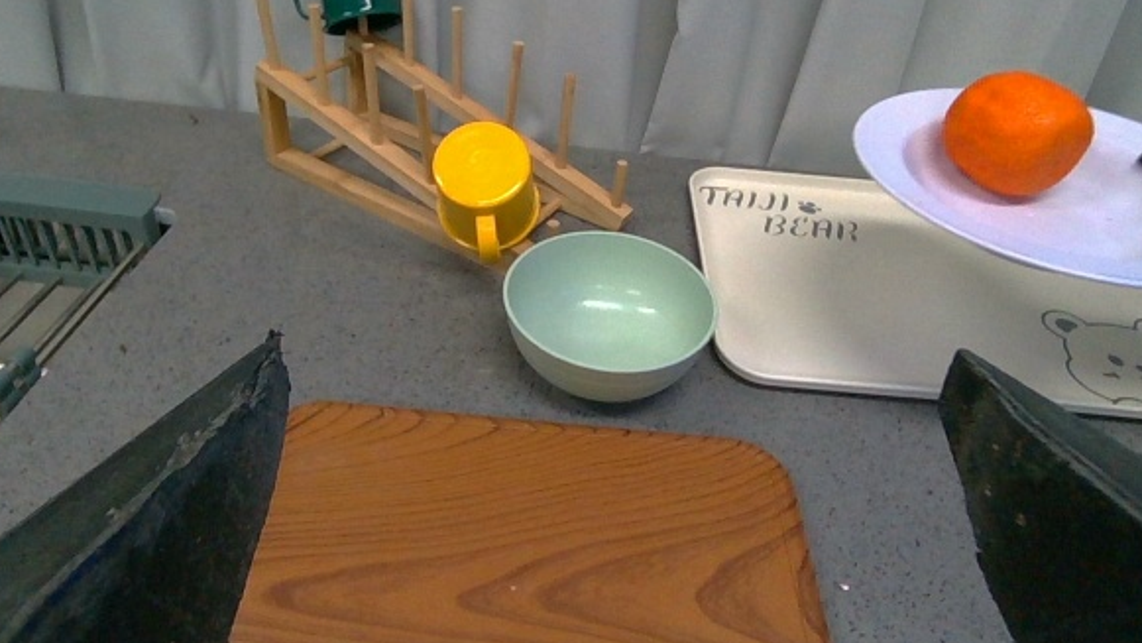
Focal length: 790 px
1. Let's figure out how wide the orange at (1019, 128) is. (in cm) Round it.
8
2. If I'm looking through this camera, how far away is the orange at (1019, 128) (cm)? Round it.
44
